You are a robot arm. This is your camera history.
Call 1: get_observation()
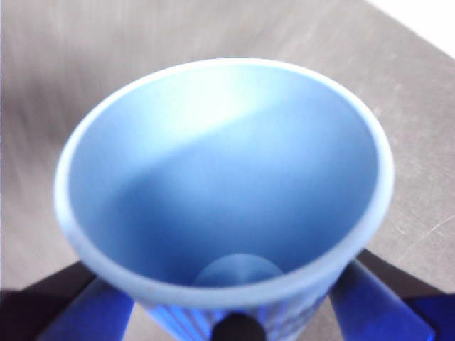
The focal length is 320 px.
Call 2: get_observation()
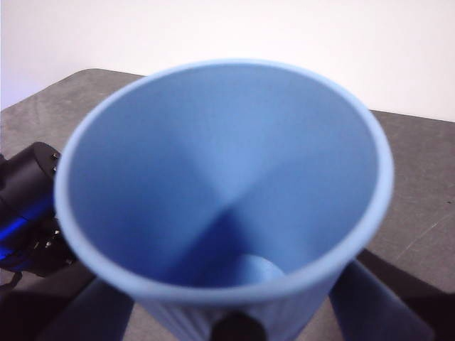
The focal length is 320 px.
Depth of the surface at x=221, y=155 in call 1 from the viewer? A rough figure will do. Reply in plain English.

Somewhere near 12 centimeters.

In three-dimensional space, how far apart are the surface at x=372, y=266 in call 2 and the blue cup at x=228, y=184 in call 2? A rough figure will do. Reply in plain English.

It comes to 6 centimeters.

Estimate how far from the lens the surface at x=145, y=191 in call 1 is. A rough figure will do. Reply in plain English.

About 11 centimeters.

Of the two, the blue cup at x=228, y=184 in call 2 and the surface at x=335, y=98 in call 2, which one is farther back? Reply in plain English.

Looks like the blue cup at x=228, y=184 in call 2.

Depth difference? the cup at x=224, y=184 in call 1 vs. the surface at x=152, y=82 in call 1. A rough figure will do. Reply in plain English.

by 4 centimeters

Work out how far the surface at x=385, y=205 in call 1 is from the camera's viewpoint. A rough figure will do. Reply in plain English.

I'd say 6 centimeters.

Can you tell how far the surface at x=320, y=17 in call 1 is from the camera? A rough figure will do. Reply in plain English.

It's about 54 centimeters away.

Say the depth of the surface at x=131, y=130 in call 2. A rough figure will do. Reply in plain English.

That's 10 centimeters.

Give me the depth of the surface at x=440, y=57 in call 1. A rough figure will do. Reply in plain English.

About 61 centimeters.

